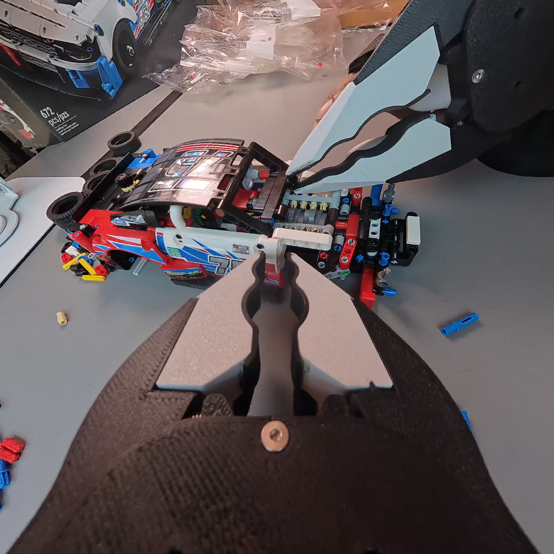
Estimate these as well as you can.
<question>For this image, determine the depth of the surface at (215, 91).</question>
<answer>40.0 cm.</answer>
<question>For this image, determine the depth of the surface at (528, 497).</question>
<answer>10.8 cm.</answer>
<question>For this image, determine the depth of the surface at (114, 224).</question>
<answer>18.4 cm.</answer>
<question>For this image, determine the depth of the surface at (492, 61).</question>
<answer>11.8 cm.</answer>
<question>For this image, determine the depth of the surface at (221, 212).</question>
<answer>14.6 cm.</answer>
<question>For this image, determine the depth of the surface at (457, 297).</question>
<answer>16.0 cm.</answer>
